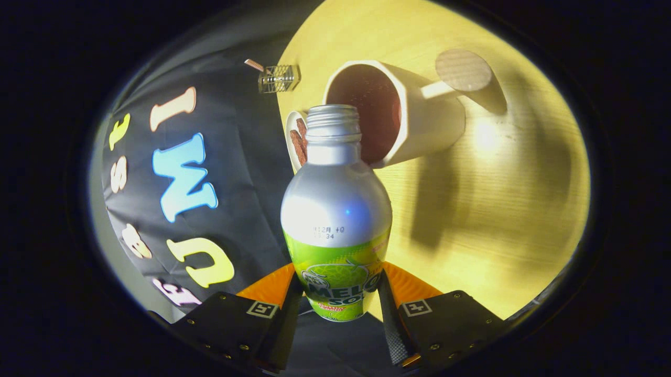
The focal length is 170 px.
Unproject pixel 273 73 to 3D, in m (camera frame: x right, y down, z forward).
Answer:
(-0.211, -0.440, 0.370)

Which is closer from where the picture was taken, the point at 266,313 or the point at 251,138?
the point at 266,313

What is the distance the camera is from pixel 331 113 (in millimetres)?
72

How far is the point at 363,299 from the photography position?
0.358ft

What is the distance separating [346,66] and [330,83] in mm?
24

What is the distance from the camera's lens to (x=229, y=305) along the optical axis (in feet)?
0.19

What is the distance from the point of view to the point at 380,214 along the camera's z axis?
0.08 m

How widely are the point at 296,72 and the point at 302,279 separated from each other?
0.53 metres

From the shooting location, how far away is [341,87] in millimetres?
120

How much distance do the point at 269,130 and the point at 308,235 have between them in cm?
70.7

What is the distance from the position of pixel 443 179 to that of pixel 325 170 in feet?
0.54

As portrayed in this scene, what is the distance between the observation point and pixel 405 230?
10.24 inches

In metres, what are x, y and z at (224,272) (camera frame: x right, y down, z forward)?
(-0.528, 0.402, 0.571)

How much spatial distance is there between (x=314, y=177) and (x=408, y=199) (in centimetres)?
19.2

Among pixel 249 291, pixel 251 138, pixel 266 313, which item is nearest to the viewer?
pixel 266 313

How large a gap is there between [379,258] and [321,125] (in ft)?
0.30

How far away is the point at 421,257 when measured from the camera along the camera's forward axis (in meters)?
0.24

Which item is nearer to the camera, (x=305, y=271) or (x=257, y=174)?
(x=305, y=271)

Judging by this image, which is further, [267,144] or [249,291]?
[267,144]

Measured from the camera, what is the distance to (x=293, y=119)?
1.450ft

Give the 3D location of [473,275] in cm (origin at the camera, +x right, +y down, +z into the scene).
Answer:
(18.9, 13.0, 16.2)

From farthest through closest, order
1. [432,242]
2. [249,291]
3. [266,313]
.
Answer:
[432,242]
[249,291]
[266,313]

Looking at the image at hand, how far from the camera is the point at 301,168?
3.53 inches
